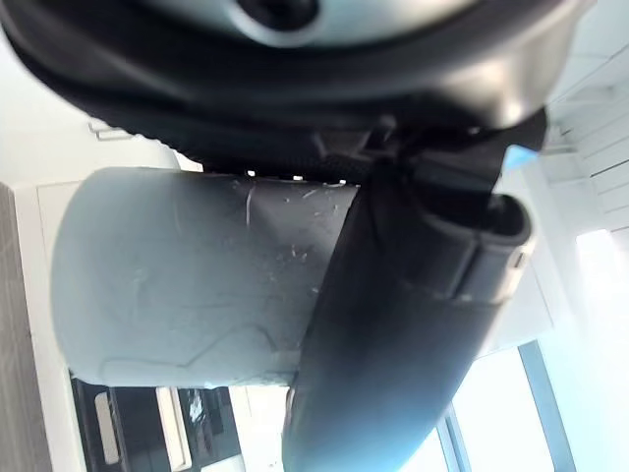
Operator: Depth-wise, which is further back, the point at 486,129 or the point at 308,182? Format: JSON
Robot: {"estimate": "point at 308,182"}
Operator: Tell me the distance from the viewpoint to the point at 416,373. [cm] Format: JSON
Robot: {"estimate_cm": 6.8}
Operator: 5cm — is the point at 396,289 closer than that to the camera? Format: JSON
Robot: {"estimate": false}
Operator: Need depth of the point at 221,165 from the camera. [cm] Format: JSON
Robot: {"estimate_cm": 8.5}
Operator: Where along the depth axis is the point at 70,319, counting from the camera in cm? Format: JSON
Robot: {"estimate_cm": 7.9}
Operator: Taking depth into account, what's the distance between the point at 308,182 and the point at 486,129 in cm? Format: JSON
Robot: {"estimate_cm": 4.7}
